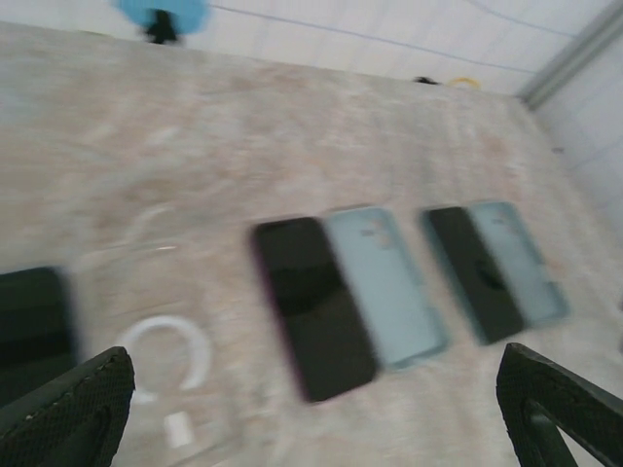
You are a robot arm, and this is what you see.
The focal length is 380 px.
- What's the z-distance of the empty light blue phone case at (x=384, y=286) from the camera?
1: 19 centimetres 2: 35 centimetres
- 2
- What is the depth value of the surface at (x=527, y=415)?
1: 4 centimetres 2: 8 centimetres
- 2
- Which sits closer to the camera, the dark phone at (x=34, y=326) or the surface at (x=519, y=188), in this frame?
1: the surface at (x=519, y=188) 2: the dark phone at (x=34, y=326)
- 2
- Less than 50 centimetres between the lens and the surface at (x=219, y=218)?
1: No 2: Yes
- 2
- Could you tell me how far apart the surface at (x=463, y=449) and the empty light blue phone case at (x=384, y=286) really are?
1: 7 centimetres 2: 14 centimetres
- 2
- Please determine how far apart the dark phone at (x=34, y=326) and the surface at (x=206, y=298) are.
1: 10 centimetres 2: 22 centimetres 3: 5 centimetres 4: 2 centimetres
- 1
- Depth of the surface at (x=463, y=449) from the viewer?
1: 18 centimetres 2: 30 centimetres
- 2
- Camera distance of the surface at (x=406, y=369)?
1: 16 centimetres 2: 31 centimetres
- 2
